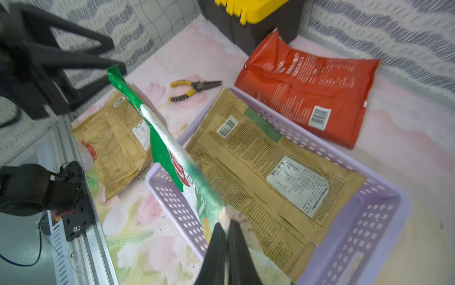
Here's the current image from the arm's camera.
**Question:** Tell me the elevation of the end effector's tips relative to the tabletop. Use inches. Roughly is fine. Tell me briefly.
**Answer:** I'd estimate 10 inches.

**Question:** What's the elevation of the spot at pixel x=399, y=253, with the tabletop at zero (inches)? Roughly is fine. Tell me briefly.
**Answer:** Its height is 0 inches.

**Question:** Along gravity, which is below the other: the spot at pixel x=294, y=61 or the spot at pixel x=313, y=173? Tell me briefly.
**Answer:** The spot at pixel x=294, y=61 is lower.

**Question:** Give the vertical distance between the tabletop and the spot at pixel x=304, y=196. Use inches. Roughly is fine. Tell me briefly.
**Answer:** Its height is 2 inches.

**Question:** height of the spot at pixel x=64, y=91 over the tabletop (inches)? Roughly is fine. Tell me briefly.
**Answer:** Its height is 10 inches.

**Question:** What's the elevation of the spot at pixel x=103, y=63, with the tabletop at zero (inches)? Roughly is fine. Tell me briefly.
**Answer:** Its height is 10 inches.

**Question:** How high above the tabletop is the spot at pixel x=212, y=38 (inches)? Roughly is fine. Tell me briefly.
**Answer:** Its height is 0 inches.

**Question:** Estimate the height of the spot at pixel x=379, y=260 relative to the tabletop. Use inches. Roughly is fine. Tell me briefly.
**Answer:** It's 3 inches up.

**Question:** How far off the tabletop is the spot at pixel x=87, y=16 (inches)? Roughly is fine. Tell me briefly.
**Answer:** Its height is 6 inches.

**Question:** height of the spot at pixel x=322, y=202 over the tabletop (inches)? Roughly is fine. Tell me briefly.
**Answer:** It's 3 inches up.

